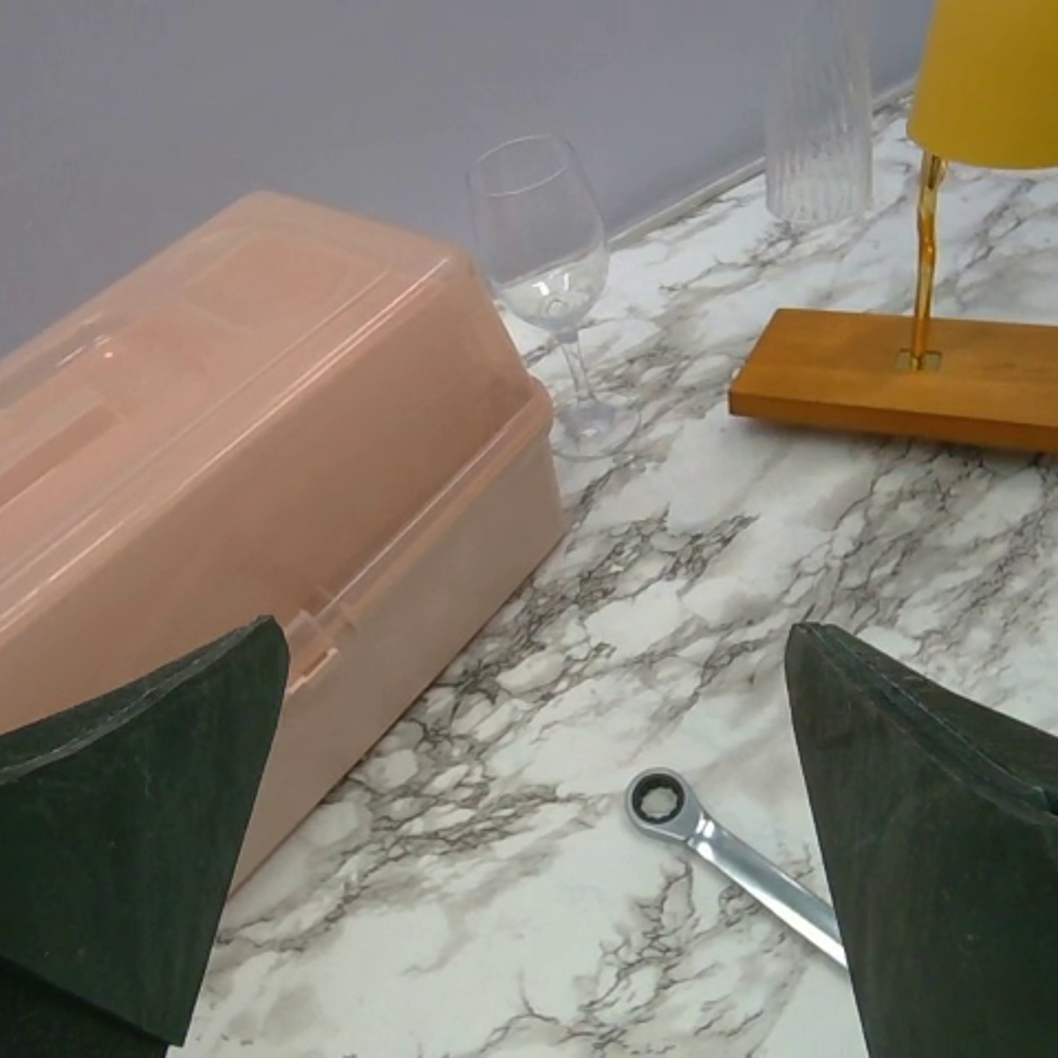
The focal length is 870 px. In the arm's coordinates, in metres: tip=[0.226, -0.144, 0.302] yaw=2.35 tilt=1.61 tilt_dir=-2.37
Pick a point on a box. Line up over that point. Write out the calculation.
Box: at (289, 424)
Spot straight below the gripper: (714, 1039)
Offset right in the picture ≈ -0.137 m
Offset up in the picture ≈ 0.196 m
Picture right, in the arm's axes = (cos(yaw), sin(yaw)) = (cos(2.35), sin(2.35)) = (-0.703, 0.711)
Picture up, in the arm's axes = (-sin(yaw), cos(yaw)) = (-0.711, -0.703)
Move = offset right × picture right + offset up × picture up = -0.137 × (-0.703, 0.711) + 0.196 × (-0.711, -0.703) = (-0.043, -0.235) m
New position = tip + move = (0.226, -0.144) + (-0.043, -0.235) = (0.183, -0.379) m
Distance to move = √((-0.043)² + (-0.235)²) = 0.239 m
Lined up before the move (within 0.02 m)? 0.239 ≥ 0.02, so no
